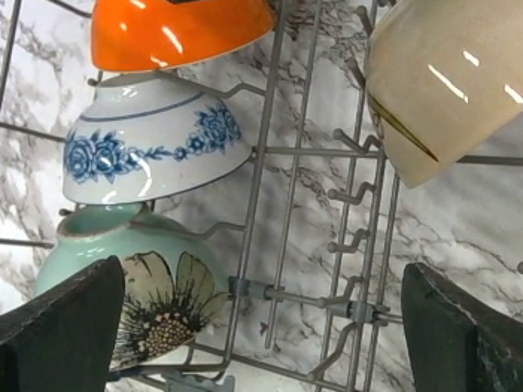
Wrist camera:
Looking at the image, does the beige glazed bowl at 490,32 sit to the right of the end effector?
Yes.
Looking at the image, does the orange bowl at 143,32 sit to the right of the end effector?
No.
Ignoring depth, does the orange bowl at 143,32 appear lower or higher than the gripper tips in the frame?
Higher.
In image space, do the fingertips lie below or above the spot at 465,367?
Above.
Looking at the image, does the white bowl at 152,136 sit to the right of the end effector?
No.
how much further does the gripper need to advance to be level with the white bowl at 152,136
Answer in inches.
Roughly 5.8 in.
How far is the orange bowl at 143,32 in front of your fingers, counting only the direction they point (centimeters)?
Roughly 19.9 cm.
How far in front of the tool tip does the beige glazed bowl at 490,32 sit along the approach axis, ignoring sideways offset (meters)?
Roughly 0.097 m.
